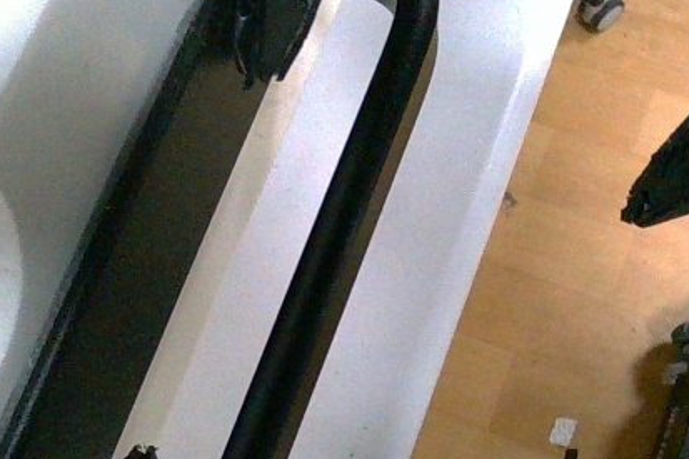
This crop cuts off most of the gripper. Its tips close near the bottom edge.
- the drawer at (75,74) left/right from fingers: left: 4.2 centimeters
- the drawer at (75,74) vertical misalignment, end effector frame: up: 5.5 centimeters
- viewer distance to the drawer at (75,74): 7.8 centimeters
